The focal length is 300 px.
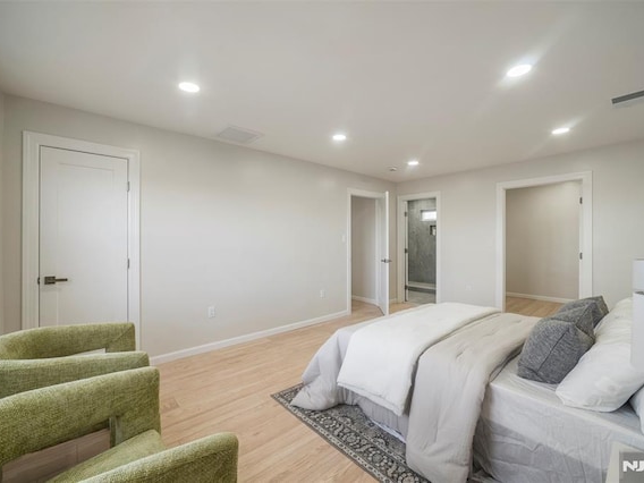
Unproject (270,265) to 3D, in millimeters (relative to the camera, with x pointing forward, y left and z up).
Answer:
(3977, 686, -327)

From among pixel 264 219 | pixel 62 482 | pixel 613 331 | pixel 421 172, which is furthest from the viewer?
pixel 421 172

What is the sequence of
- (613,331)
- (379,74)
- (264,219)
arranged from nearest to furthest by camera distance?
(613,331)
(379,74)
(264,219)

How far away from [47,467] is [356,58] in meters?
2.93

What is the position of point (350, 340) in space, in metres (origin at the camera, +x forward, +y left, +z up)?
(2.11, -0.21, -0.71)

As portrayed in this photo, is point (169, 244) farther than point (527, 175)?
No

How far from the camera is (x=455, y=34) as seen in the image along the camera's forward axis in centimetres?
162

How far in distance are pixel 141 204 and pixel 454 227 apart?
4533 mm

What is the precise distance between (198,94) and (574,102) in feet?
10.0

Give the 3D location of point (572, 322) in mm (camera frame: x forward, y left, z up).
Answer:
(1538, -1332, -431)

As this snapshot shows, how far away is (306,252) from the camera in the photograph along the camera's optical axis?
14.4 feet

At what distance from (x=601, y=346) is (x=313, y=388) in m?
1.79

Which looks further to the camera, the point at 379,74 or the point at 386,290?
the point at 386,290

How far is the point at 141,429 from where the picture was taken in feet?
4.33

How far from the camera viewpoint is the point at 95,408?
3.95ft

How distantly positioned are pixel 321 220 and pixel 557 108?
3013mm

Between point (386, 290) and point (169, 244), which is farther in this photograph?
point (386, 290)

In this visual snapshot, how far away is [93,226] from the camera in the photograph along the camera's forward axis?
275 cm

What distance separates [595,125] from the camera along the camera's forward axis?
113 inches

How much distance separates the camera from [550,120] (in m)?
2.76

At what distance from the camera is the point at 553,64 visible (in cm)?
186

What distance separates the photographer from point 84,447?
1716 mm

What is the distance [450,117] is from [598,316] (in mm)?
1957
